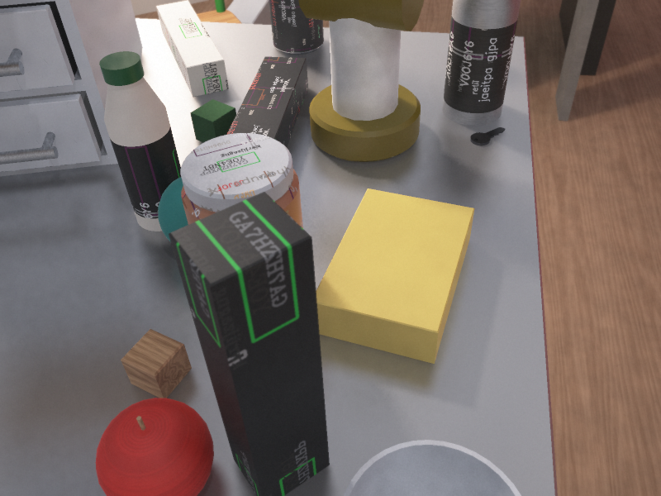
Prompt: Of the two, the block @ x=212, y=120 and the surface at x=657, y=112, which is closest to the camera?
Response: block @ x=212, y=120

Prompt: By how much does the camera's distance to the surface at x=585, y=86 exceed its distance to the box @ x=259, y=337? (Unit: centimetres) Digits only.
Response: 209.7

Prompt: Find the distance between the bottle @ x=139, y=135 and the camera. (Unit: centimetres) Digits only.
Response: 48.1

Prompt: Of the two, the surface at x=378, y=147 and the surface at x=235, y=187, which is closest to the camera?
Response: surface at x=235, y=187

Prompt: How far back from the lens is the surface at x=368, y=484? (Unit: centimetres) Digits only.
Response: 34.8

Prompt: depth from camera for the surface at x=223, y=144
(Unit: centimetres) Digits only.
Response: 41.4

